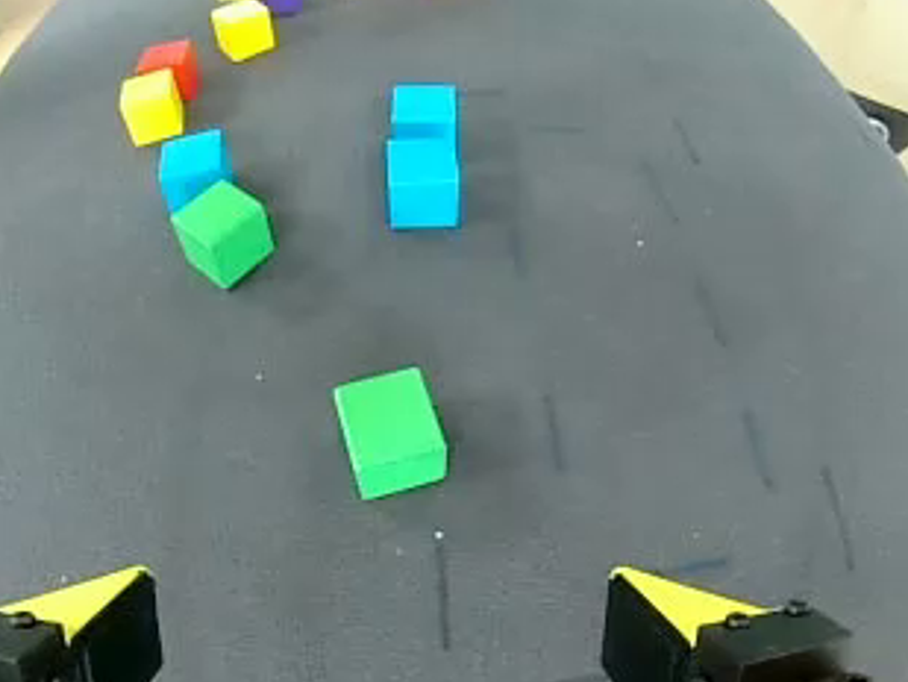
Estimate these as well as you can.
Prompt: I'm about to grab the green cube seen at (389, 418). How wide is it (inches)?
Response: 1.1

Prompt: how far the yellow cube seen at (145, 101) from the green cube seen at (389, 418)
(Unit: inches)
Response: 9.4

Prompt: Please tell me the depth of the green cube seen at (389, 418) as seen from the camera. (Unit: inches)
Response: 7.7

